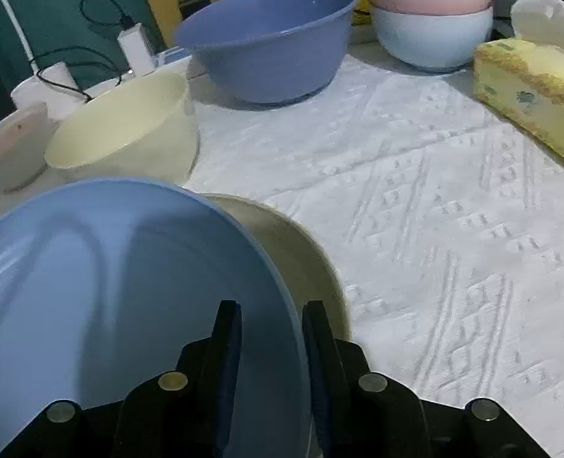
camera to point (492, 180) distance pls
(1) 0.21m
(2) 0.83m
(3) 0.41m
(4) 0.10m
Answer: (1)
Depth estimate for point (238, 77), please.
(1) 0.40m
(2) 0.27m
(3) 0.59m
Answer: (2)
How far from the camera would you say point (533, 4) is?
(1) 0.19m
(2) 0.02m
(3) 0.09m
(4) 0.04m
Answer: (1)
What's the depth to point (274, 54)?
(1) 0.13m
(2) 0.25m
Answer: (2)
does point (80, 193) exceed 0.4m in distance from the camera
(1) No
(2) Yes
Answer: (1)
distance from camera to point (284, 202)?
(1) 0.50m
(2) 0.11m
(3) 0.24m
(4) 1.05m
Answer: (3)
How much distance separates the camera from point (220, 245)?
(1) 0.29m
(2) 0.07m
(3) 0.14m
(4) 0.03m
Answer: (3)
